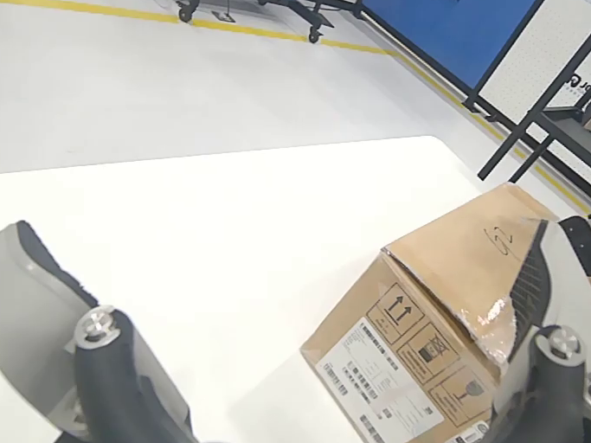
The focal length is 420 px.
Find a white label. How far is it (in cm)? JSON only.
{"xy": [366, 377], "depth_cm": 35.8}
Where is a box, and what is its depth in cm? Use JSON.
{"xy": [427, 320], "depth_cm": 30.4}
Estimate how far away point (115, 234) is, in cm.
41.3
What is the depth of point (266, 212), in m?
0.536
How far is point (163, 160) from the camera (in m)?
0.517
